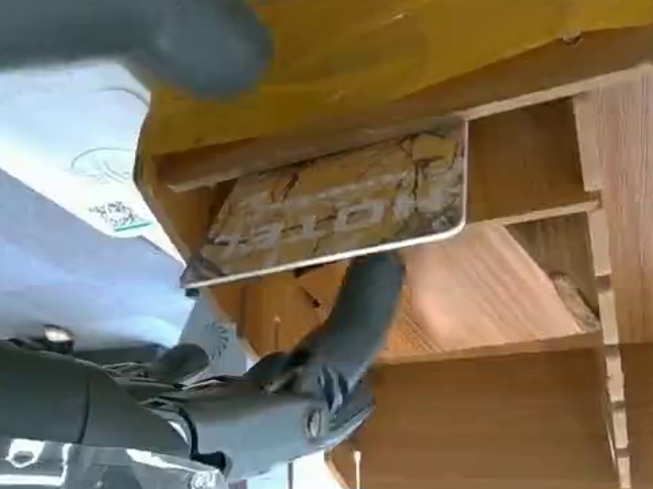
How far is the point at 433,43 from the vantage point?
129 millimetres

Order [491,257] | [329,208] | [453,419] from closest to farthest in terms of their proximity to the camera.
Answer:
[329,208] → [491,257] → [453,419]

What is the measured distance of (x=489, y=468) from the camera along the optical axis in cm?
22.4

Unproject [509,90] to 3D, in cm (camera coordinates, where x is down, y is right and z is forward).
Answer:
(-3.0, 3.5, 11.8)

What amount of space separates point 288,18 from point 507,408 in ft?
0.55

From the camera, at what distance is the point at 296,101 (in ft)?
0.46

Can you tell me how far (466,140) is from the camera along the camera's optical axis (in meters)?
0.12

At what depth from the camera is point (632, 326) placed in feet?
0.73

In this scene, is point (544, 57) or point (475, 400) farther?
point (475, 400)

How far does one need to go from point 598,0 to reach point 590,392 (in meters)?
0.15

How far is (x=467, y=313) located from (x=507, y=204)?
6.1cm

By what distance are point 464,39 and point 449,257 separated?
0.07 meters

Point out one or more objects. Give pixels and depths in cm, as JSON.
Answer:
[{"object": "brown patterned card", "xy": [332, 202], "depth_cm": 11.5}]

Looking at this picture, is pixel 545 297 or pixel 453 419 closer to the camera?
pixel 545 297

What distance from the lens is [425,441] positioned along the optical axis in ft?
0.78

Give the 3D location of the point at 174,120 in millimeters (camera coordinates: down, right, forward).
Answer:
(-32, -39, 148)

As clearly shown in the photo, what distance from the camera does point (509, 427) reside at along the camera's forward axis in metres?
0.23

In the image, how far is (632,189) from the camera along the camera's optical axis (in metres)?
0.18
